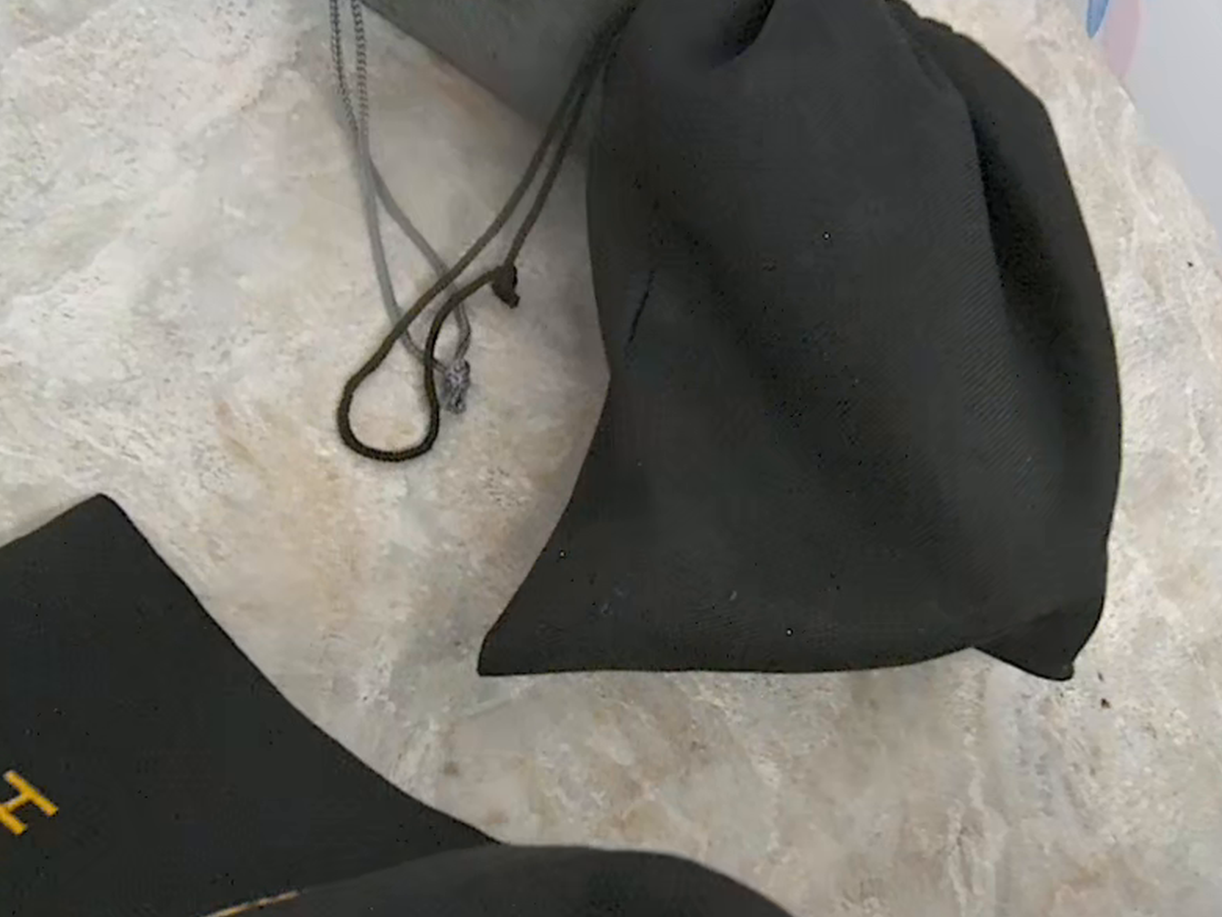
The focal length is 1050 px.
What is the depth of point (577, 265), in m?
0.376
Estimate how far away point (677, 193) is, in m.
0.284
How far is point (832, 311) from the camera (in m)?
0.264
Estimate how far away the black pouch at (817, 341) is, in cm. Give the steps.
True size ≈ 14.1 cm
Edges: (599, 314), (1117, 380)
Size in the image = sqrt((1117 - 599)^2 + (380 - 314)^2) = 522 px
Distance = focal length * true size / size in the image = 1050 * 14.1 / 522 = 28.4 cm
